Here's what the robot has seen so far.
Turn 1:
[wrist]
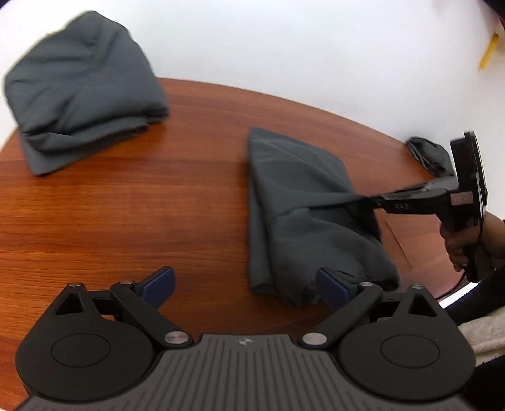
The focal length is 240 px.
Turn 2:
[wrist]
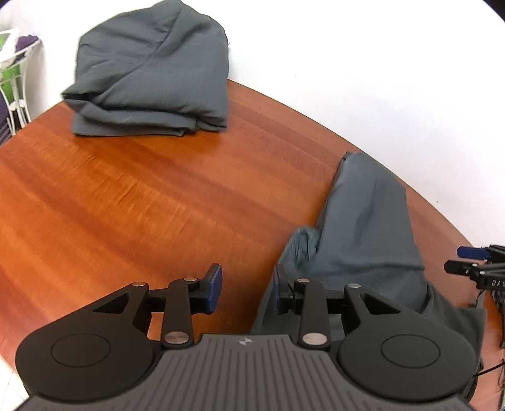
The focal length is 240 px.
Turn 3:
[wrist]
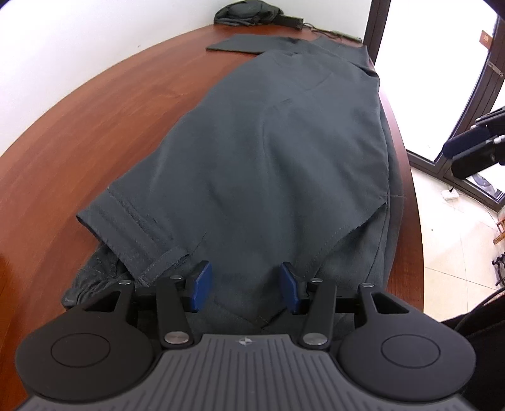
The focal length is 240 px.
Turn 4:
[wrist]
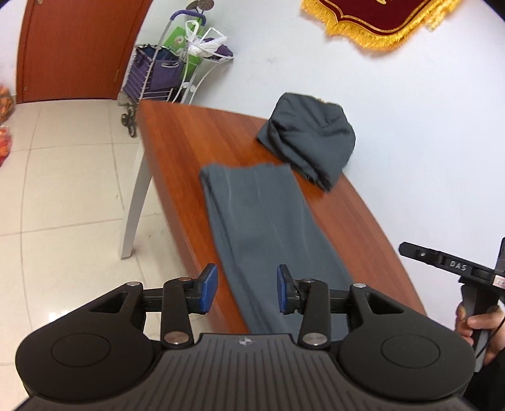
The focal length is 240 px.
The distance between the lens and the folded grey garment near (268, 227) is 16.3 inches.
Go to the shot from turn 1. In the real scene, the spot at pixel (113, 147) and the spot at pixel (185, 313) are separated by 10.0 inches, point to point.
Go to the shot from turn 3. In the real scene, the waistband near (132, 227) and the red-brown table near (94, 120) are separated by 11.5 inches, point to point.
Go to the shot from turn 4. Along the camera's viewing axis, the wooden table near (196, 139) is 19.7 inches out.
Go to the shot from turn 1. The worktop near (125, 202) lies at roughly 9.6 inches from the camera.
